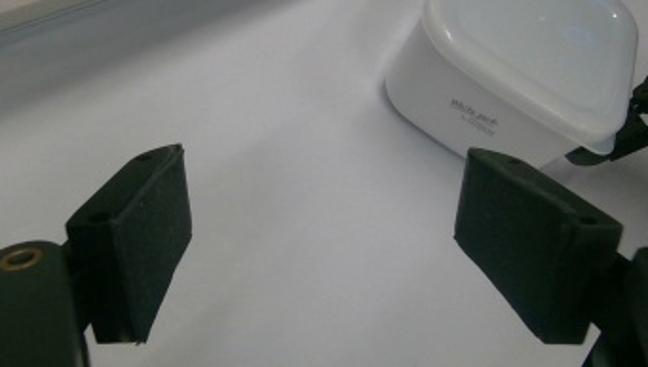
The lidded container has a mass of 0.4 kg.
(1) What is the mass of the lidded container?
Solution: The lidded container has a mass of 0.4 kg.
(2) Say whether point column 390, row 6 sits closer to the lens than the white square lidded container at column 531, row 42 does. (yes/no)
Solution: No.
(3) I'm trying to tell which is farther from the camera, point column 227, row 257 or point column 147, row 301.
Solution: Point column 227, row 257.
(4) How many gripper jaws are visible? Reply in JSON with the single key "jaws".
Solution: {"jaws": 2}
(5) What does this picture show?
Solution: A robot's or hand-held gripper's two dark jaws are open over a plain white surface, with a white lidded container at the upper right and a black object partly visible behind it.
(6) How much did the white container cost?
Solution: The photo doesn't show what the container cost, so I can't tell.
